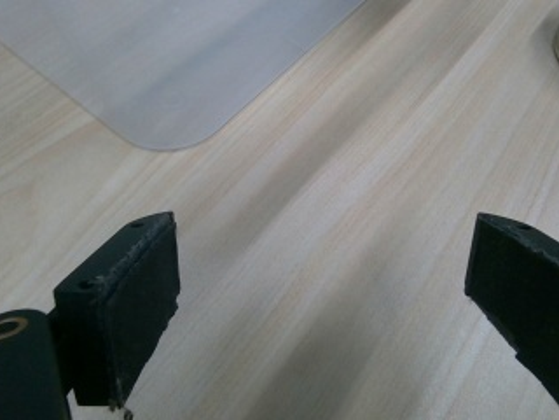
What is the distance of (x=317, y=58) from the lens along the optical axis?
0.19 meters

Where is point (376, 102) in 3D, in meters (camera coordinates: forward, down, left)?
(0.179, -0.051, -0.046)

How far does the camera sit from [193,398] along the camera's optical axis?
12.4 cm

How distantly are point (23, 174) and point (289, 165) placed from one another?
0.11m

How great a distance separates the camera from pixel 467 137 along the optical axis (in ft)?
0.56

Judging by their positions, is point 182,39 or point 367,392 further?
point 182,39

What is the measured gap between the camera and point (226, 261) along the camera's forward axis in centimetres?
14.4

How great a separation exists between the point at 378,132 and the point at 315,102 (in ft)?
0.11

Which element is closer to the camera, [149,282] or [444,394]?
[149,282]

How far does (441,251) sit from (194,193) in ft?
0.33

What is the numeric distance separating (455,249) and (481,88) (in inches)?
3.55

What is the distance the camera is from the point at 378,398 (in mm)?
124

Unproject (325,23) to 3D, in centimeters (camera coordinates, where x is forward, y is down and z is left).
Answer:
(20.2, -10.0, -2.5)

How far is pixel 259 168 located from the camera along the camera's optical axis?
16.2cm

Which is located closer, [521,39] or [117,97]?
[117,97]

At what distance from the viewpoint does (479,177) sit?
6.38 inches

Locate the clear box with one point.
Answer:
(156, 60)

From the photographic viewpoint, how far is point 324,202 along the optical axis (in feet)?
0.51
